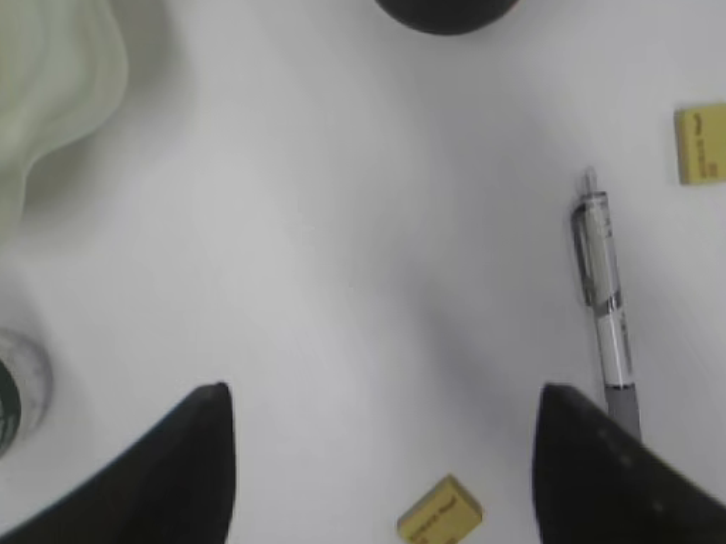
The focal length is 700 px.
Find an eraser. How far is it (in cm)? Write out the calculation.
Position in the image: (438, 517)
Endpoints: (421, 499), (459, 541)
Size in pixels = sqrt((459 - 421)**2 + (541 - 499)**2) = 57 px
Physical size ~ 2.3 cm
Distance from the camera = focal length * physical size / size in pixels = 700 * 2.3 / 57 = 28.2 cm
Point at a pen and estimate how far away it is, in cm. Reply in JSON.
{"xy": [604, 302], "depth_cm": 29.5}
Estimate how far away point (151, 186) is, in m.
0.309
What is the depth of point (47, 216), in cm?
31.2
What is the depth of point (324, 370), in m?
0.310
